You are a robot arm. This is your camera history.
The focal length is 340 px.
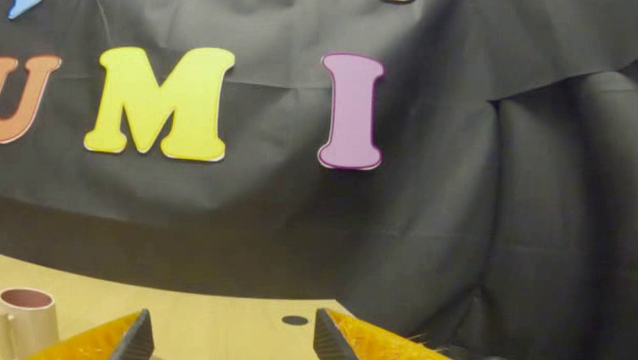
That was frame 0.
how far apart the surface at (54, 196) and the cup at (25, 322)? about 511mm
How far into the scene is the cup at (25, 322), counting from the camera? about 235mm
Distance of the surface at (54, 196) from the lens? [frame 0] about 615mm
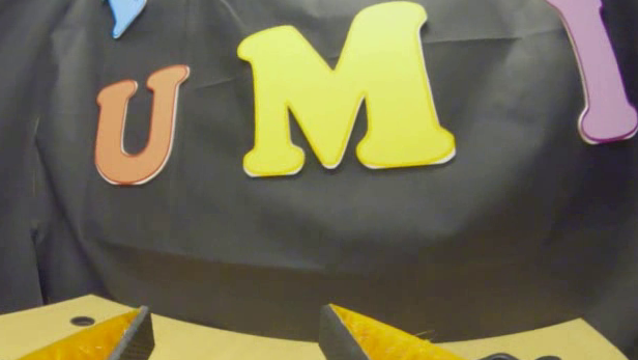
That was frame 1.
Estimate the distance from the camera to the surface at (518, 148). about 428mm
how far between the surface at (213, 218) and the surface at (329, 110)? about 307mm
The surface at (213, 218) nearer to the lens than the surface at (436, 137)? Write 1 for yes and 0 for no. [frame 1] 0
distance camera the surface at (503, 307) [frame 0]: about 684mm
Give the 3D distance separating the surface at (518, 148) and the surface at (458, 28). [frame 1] about 238mm
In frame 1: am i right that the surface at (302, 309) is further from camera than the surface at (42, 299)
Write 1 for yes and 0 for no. 0
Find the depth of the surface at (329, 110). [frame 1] about 546mm
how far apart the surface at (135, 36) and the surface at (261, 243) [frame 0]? about 692mm
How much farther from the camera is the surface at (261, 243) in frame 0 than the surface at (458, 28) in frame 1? 265mm
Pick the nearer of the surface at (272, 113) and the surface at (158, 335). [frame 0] the surface at (158, 335)
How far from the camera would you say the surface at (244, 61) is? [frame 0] about 751mm
